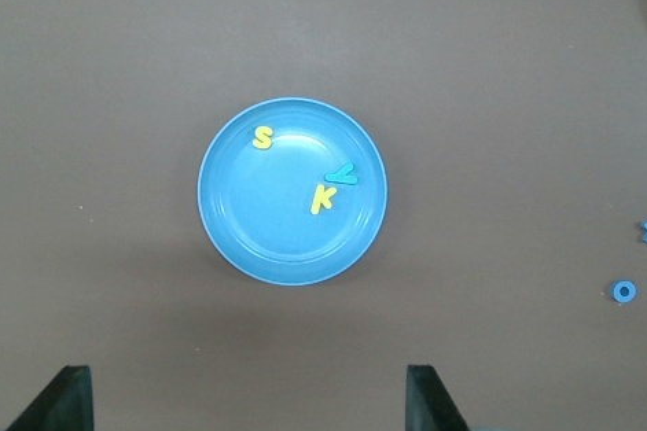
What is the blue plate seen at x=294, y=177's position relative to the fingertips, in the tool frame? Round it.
That's 2 centimetres right, 2 centimetres up and 41 centimetres forward.
